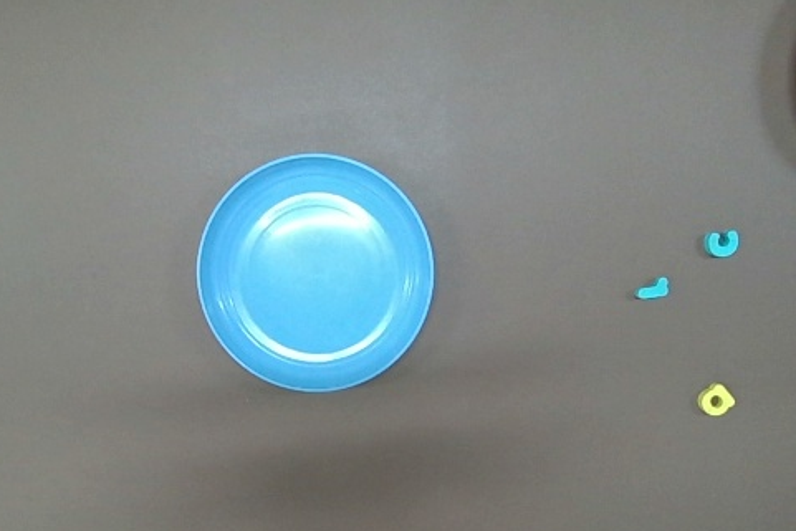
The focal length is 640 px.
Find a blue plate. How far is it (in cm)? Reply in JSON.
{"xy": [316, 272], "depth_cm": 55.0}
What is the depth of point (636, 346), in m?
0.558
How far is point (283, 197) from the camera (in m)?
0.541
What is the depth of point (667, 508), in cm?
58.0
